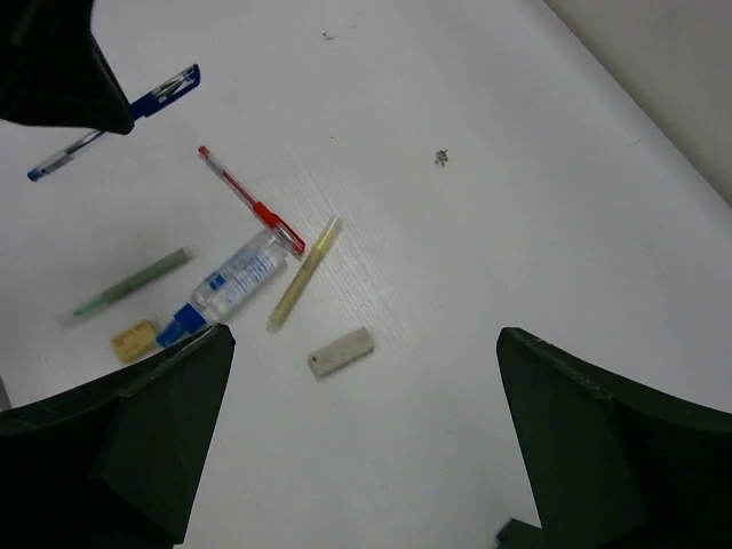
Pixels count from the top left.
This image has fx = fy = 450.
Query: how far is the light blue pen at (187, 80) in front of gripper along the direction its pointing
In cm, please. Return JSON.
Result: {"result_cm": 21.2}
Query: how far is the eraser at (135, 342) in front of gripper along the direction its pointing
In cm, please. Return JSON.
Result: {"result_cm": 11.0}
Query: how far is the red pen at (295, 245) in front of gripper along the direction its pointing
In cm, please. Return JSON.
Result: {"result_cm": 20.5}
